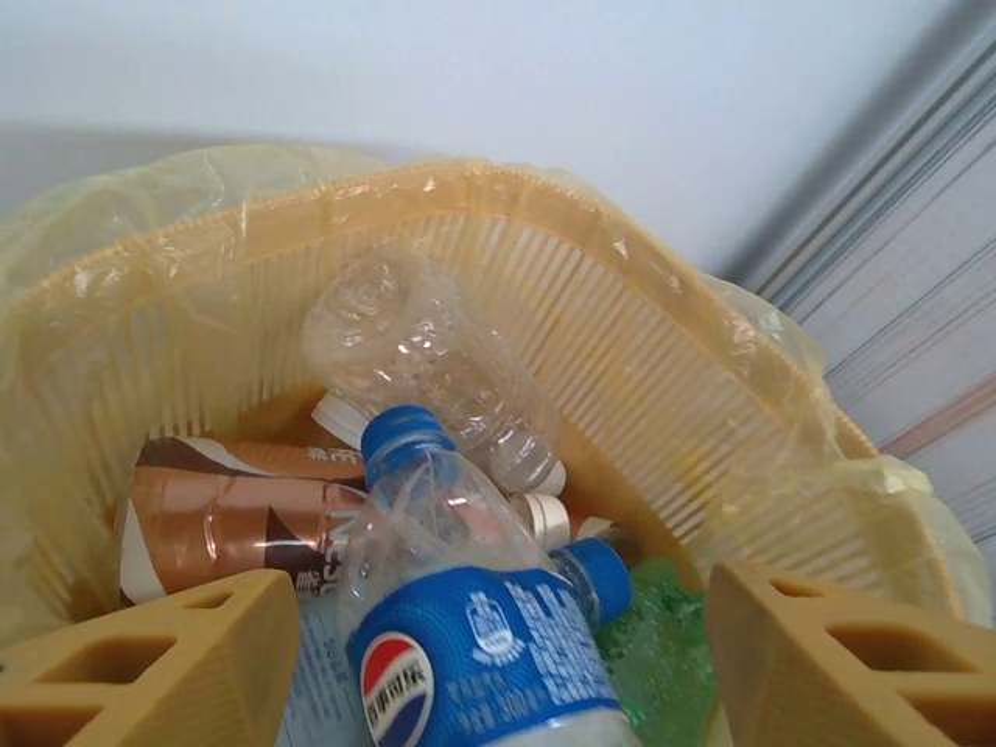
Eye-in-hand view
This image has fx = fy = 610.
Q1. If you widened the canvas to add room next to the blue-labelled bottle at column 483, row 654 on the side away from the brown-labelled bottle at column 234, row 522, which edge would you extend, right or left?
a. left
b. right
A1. b. right

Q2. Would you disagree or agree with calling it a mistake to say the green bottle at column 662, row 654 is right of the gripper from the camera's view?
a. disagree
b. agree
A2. a. disagree

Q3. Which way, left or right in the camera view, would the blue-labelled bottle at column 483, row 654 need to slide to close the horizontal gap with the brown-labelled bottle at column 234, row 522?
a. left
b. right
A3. a. left

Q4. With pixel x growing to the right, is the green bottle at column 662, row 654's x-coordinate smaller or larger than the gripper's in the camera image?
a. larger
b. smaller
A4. a. larger

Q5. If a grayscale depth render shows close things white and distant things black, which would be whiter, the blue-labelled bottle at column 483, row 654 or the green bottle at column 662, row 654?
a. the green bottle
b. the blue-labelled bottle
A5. b. the blue-labelled bottle

